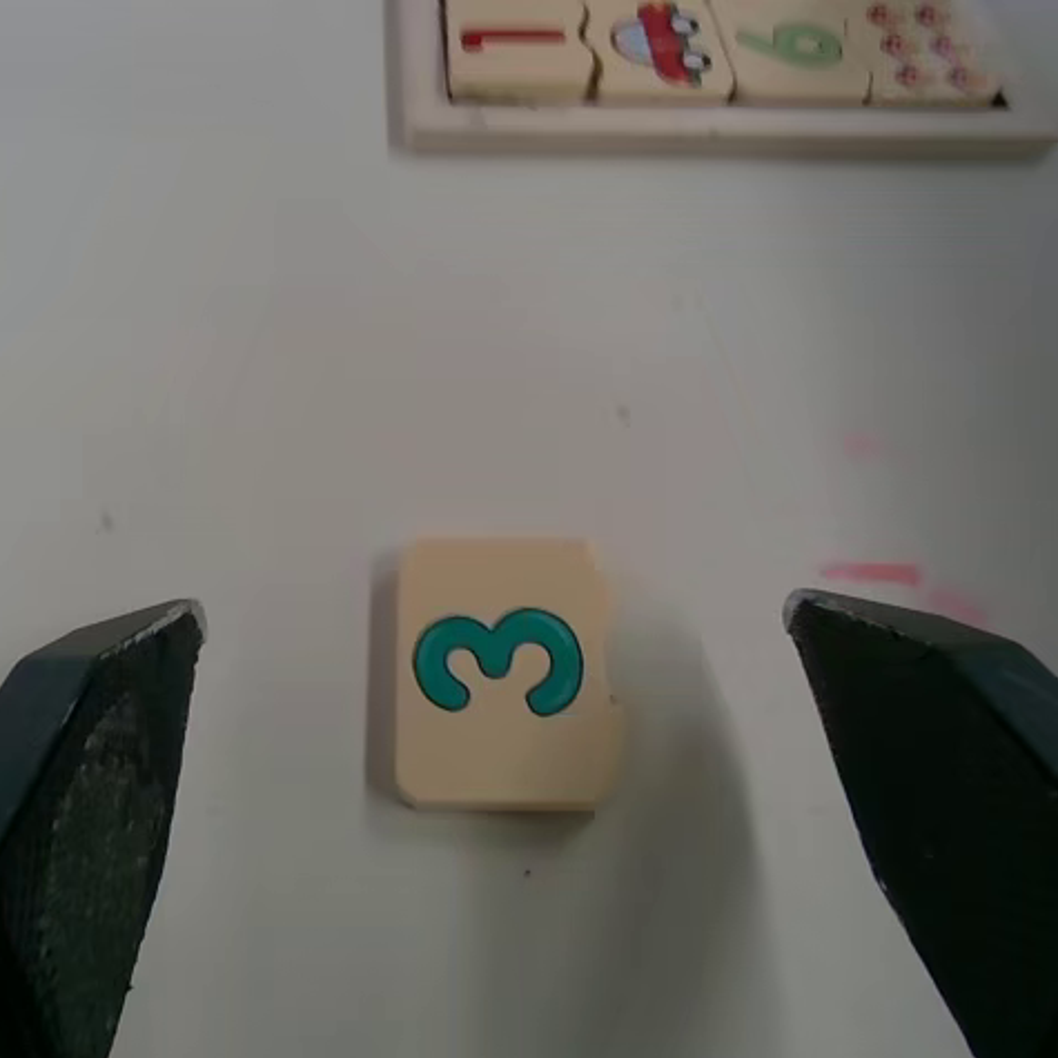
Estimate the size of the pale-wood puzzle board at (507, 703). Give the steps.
Real span ~ 3.6 cm
Endpoints: (507, 540), (507, 809)
Span in pixels = 809 - 540 = 269 px
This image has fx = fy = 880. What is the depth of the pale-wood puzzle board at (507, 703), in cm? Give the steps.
Depth = focal length * real span / span in pixels = 880 * 3.6 / 269 = 11.8 cm
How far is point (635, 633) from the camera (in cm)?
12.9
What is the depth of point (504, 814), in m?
0.116
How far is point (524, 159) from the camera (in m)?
0.177
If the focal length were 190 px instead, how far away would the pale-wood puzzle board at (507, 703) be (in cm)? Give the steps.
Depth = focal length * real span / span in pixels = 190 * 3.6 / 269 = 2.5 cm
